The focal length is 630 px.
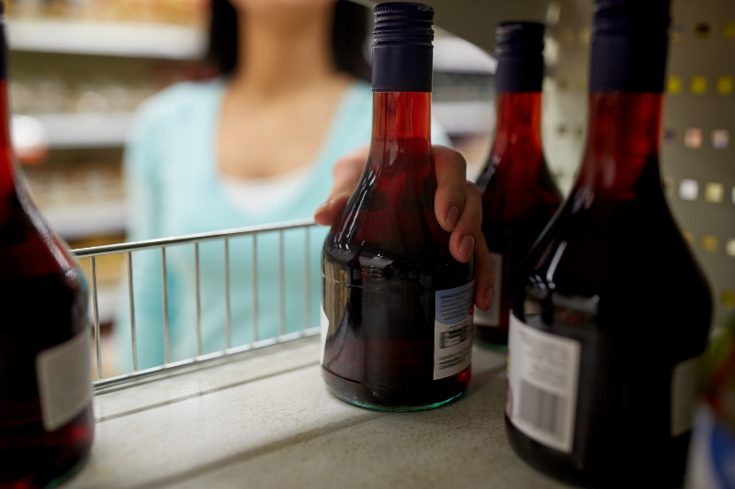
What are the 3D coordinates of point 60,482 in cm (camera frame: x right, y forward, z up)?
(-17, 34, -13)

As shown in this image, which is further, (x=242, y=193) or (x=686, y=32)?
(x=242, y=193)

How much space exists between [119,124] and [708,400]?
1.98 m

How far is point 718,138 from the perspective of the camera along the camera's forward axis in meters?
0.51

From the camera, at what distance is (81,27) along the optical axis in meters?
1.81

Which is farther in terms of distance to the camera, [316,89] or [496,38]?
[316,89]

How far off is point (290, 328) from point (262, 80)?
0.56 metres

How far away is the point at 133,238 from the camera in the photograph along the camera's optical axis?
53.9 inches

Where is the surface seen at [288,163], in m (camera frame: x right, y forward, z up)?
(-0.16, 1.27, 0.16)

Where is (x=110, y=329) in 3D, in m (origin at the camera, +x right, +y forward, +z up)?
(-0.91, 2.23, -0.30)

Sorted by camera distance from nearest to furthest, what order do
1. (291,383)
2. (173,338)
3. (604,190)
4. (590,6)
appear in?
1. (604,190)
2. (291,383)
3. (590,6)
4. (173,338)

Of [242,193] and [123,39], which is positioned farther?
[123,39]

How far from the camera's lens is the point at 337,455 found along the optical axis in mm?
374

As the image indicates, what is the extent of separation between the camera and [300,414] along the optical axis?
0.43 metres

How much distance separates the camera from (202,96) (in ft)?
4.49

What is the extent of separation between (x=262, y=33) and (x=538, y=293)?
1080mm

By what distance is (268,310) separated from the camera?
43.3 inches

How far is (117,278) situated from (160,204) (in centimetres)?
79

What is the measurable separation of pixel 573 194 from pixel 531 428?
134 millimetres

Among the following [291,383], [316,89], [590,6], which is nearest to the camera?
[291,383]

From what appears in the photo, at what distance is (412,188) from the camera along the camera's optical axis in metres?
0.43

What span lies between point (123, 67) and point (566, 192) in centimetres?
203

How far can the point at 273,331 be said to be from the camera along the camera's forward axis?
3.48 feet
